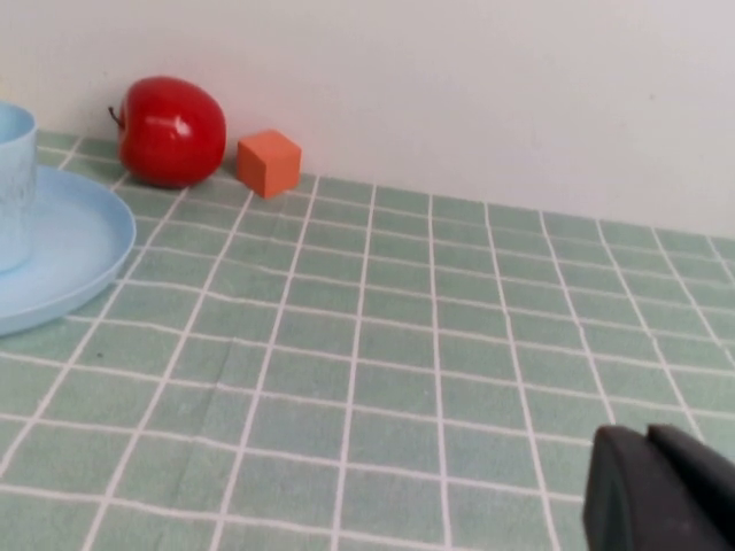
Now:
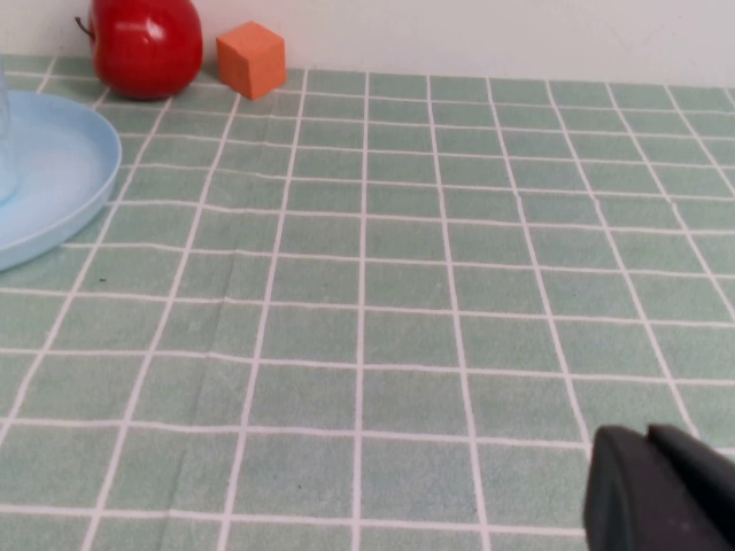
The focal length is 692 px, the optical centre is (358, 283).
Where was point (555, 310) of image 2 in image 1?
[536, 428]
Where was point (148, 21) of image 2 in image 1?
[178, 119]
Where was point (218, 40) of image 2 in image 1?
[240, 143]
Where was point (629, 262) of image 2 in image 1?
[610, 389]
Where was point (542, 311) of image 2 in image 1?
[524, 428]
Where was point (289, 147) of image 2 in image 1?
[295, 245]
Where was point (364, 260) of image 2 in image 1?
[356, 360]
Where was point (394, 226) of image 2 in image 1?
[387, 331]
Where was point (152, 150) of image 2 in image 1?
[163, 235]
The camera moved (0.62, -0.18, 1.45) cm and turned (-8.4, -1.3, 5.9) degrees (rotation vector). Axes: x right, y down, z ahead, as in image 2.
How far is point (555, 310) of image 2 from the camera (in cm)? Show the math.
Match in image 1: (536, 428)
Lens distortion: small
Without the rotation = (536, 428) rotated by (8.4, 1.3, -5.9) degrees = (558, 306)
Disparity in y = 306 - 310 = -4 px, too small to triangulate
Estimated depth ≈ 36.9 cm
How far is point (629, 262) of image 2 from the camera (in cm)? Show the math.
Match in image 1: (610, 389)
Lens distortion: small
Without the rotation = (610, 389) rotated by (8.4, 1.3, -5.9) degrees = (630, 260)
Disparity in y = 260 - 262 = -2 px, too small to triangulate
Estimated depth ≈ 40.7 cm
